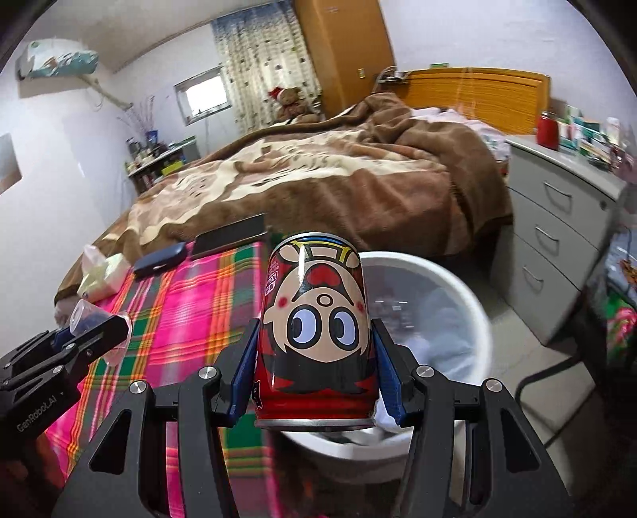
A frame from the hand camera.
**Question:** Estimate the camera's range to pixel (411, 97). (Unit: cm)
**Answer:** 130.5 cm.

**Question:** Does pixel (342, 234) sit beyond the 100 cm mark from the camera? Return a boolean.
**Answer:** False

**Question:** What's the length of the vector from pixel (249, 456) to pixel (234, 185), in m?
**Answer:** 0.913 m.

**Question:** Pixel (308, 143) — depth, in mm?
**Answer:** 1130 mm.

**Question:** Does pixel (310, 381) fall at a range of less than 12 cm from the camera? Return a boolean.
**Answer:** True

